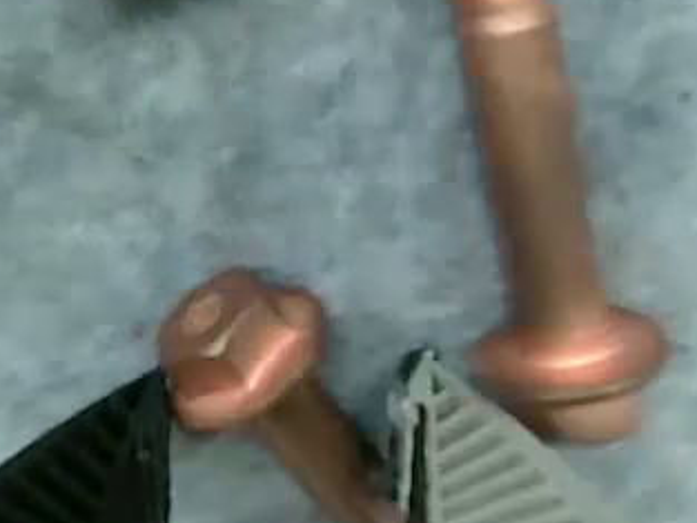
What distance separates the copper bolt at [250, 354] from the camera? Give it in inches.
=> 4.0 inches.
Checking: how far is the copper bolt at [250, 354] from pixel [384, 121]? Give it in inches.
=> 1.1 inches.
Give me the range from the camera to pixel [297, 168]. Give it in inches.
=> 4.3 inches.
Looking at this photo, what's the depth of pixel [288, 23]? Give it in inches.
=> 4.1 inches.
